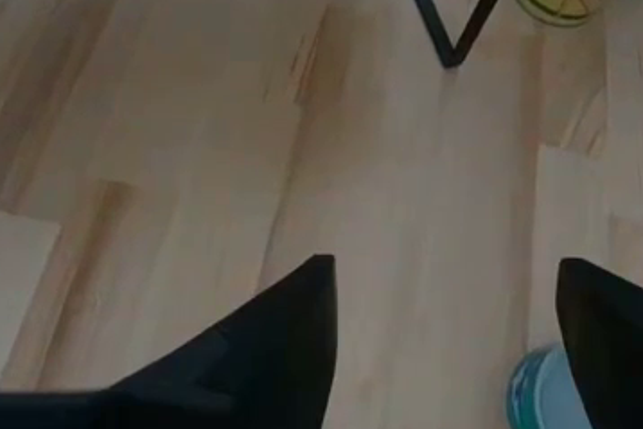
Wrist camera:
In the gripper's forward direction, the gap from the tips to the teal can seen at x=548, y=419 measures 10.9 centimeters.
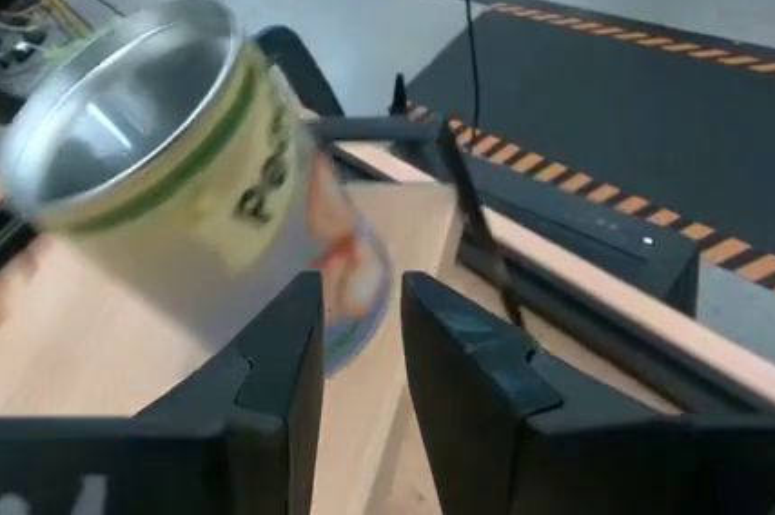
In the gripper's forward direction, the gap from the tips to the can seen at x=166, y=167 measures 1.6 centimeters.
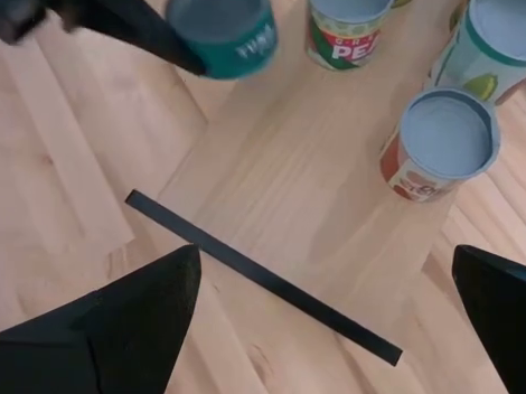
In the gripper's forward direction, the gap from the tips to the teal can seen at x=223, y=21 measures 13.2 centimeters.
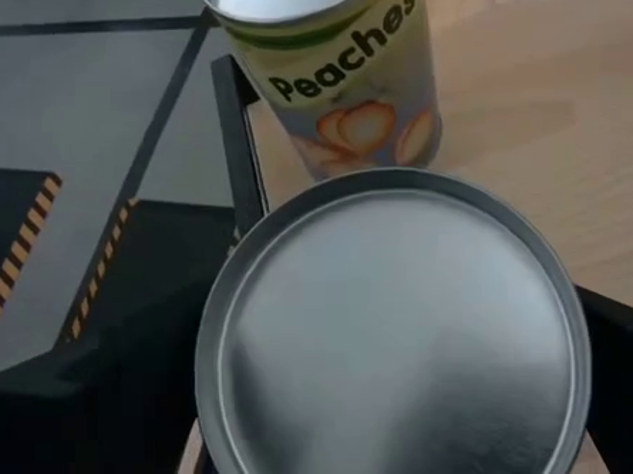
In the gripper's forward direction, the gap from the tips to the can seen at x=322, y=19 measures 3.4 centimeters.
